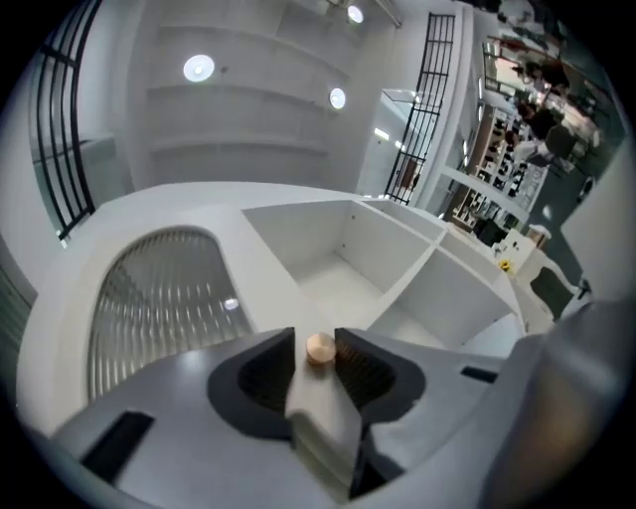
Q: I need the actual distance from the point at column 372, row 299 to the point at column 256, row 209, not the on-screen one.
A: 45.3 centimetres
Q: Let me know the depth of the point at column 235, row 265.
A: 15.9 centimetres
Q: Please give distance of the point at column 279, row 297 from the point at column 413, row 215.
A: 71.4 centimetres
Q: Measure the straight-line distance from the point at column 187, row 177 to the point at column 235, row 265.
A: 455.9 centimetres
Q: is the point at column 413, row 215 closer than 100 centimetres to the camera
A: yes
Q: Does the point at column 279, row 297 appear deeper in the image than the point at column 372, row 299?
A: no
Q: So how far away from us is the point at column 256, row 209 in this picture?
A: 32.3 centimetres
